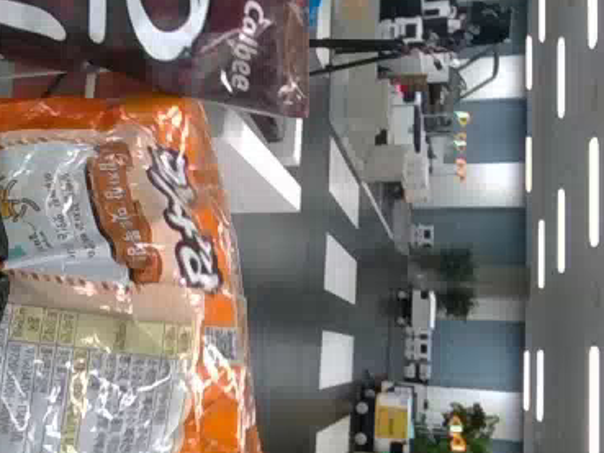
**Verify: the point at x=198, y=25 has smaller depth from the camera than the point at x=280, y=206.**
yes

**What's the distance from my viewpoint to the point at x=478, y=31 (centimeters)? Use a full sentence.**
The point at x=478, y=31 appears at a camera distance of 214 cm.

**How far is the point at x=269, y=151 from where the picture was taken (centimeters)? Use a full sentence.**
In this image, the depth of the point at x=269, y=151 is roughly 202 cm.

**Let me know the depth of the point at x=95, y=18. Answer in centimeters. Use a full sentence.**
From the lens, the point at x=95, y=18 is about 22 cm away.

